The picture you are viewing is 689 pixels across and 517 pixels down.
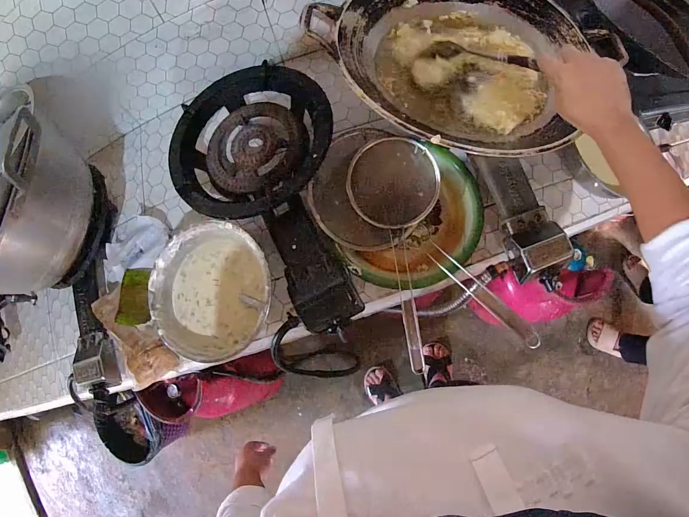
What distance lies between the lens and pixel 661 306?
0.246 meters

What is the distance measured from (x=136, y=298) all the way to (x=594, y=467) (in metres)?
0.766

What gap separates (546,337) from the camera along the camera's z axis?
4.006 ft

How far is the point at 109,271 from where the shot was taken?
71.1 centimetres

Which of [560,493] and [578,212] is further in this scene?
[578,212]

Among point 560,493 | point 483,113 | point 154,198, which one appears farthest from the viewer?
point 154,198

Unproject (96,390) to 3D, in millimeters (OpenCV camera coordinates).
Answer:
(-526, 269, 596)

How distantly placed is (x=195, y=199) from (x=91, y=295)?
328 mm

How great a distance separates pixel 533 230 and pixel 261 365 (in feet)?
2.538

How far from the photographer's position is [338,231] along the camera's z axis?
634 millimetres

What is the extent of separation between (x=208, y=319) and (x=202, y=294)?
0.045 meters

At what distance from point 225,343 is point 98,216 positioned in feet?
1.287

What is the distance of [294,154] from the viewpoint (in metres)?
0.656

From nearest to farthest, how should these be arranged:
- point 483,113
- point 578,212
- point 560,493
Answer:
point 560,493
point 483,113
point 578,212

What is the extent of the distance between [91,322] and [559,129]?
0.973 m

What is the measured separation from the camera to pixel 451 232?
0.646 metres

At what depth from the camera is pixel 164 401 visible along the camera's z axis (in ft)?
2.916

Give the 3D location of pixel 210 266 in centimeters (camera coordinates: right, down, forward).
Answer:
(-24.5, 1.4, 63.4)

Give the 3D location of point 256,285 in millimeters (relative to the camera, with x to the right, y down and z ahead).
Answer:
(-155, 47, 626)

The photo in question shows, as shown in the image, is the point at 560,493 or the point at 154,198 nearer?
the point at 560,493

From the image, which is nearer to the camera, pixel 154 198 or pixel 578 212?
pixel 578 212

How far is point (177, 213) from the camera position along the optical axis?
729mm

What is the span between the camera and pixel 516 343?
4.136ft
